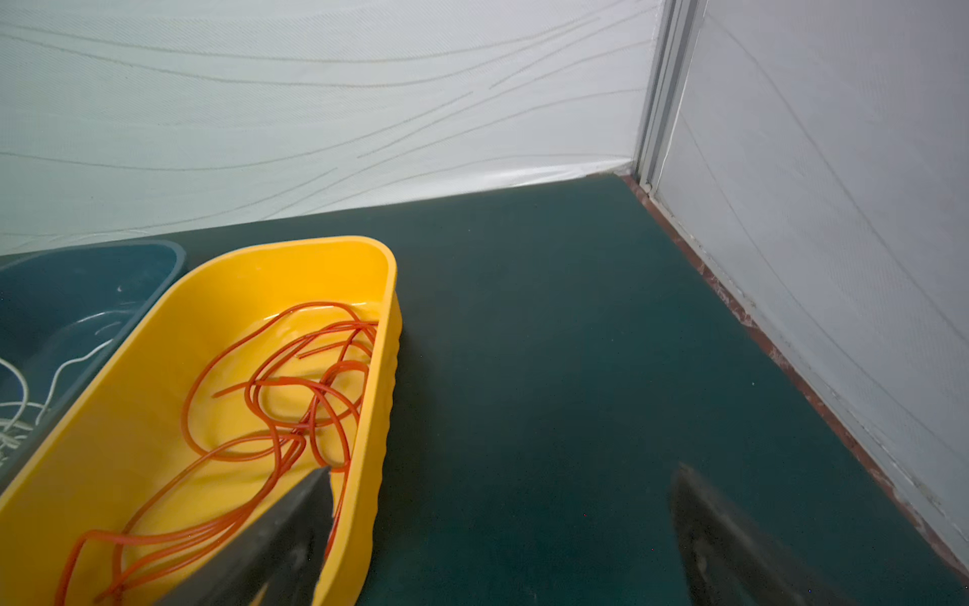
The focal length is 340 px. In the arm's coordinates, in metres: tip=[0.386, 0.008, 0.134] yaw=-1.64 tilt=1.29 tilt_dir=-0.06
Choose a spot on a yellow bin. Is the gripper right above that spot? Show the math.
Yellow bin: at (112, 453)
Spot straight below the gripper: (508, 575)
Error right in the image ~ -0.220 m
Error up in the image ~ 0.049 m
Image right, in the arm's axes = (cos(yaw), sin(yaw)) = (cos(-1.64), sin(-1.64)) = (-0.069, -0.998)
Image up, in the arm's axes = (-sin(yaw), cos(yaw)) = (0.998, -0.069)
Move = error right * image right + error up * image up = -0.220 * (-0.069, -0.998) + 0.049 * (0.998, -0.069) = (0.064, 0.216) m
Target = tip + move = (0.386, 0.008) + (0.064, 0.216) = (0.450, 0.224) m
Distance to move = sqrt(0.064**2 + 0.216**2) = 0.225 m
Lined up (within 0.02 m)? 0.225 >= 0.02, so no
